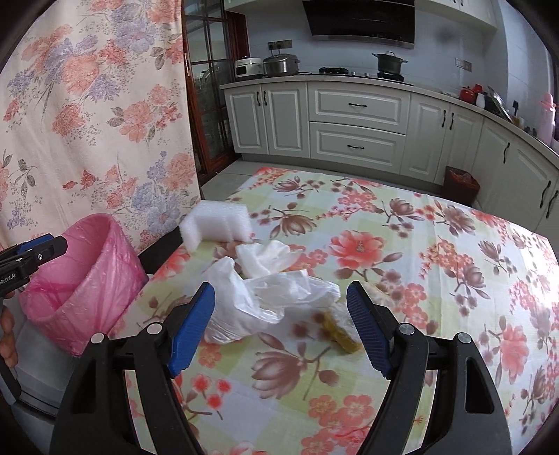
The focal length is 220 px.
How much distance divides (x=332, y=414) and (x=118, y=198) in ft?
1.928

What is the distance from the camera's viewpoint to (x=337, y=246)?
288 millimetres

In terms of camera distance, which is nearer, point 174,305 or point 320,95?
point 174,305

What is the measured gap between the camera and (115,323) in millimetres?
220

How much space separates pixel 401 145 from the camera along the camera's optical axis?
4.190ft

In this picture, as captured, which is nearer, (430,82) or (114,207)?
(114,207)

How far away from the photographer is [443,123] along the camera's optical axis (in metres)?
1.008

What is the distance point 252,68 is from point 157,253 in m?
1.784

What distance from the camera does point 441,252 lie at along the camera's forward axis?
0.828 feet

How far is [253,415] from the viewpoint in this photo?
142mm

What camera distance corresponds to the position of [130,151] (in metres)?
0.431

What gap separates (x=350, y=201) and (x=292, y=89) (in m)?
1.406

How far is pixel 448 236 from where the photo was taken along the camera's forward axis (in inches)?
10.79

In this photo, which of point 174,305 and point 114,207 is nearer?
point 174,305

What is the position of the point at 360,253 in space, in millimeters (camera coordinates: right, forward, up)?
(107, 274, -29)

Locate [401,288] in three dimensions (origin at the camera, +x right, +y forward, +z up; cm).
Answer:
(14.6, 22.4, -6.9)

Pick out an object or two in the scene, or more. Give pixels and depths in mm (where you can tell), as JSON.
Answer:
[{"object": "floral tablecloth", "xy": [437, 280], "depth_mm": 222}, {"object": "yellow-brown scrap", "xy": [341, 334], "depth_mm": 176}, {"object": "white foam block", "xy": [219, 222], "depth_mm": 288}, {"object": "pink-lined trash bin", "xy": [83, 276]}, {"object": "small dark bin", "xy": [460, 182], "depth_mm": 991}]

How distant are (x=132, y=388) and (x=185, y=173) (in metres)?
0.613
